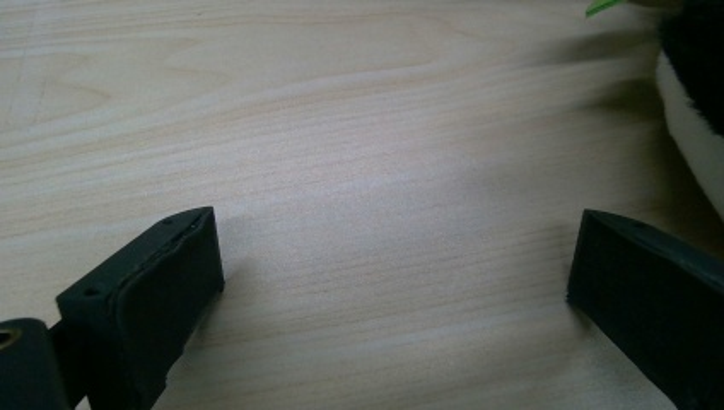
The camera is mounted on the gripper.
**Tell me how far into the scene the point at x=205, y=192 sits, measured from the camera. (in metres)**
Somewhere near 0.112m.

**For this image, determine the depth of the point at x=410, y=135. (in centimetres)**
I'd estimate 12.1cm.

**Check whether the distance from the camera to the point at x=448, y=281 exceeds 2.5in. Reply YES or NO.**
YES

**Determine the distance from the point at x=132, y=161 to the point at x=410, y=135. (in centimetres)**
Just about 8.9cm.

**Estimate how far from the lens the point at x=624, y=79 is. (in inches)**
Somewhere near 5.2in.

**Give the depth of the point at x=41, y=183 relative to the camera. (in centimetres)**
11.3cm.

